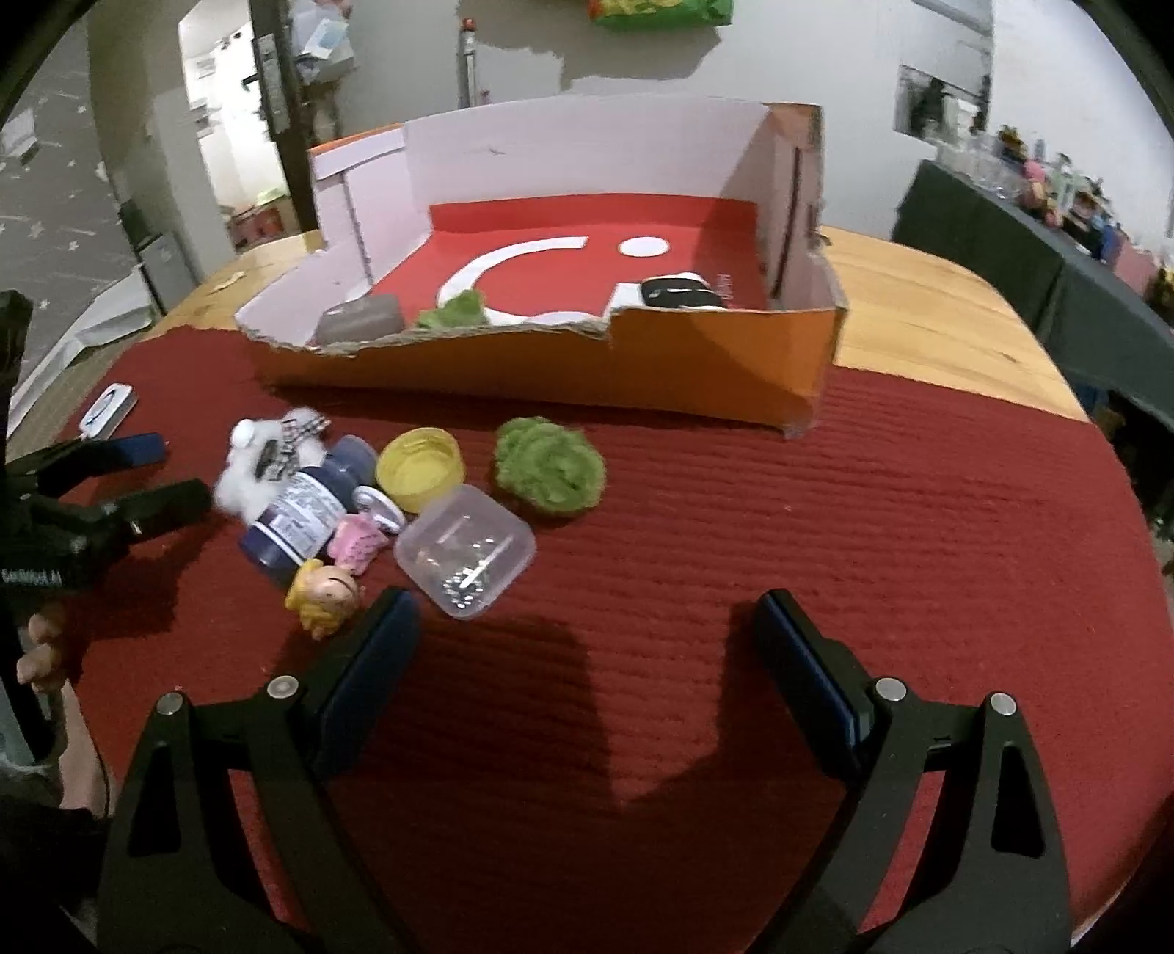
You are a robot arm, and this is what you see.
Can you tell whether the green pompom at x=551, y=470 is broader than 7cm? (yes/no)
No

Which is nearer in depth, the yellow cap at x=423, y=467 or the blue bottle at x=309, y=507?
blue bottle

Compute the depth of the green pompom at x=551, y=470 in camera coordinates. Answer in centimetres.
13.3

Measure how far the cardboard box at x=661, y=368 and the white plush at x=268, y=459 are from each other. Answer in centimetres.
15.1

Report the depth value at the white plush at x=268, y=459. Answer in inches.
5.8

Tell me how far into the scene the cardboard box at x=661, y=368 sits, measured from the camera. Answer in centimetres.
14.0

